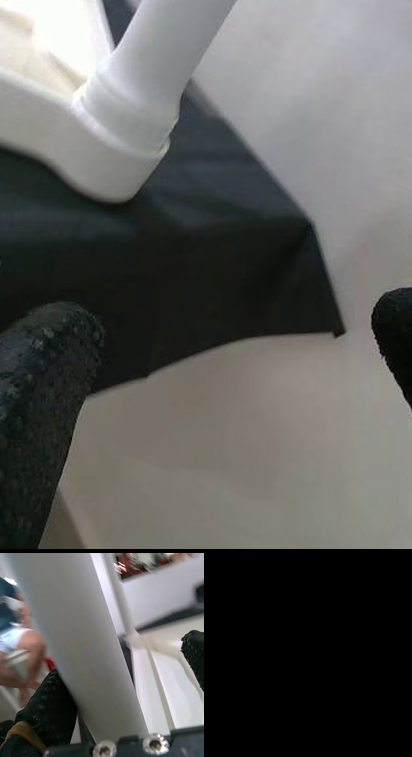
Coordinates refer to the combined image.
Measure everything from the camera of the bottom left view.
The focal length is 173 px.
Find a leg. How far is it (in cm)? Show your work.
Location: (77, 647)
Edges: (52, 654), (113, 625)
Size in pixels = √((113 − 52)² + (654 − 625)²) = 68 px
Physical size ≈ 2.7 cm
Distance = focal length × physical size ÷ size in pixels = 173 × 2.7 ÷ 68 = 6.9 cm
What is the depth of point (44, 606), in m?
0.07
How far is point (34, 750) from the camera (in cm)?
6.1
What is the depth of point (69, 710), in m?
0.08
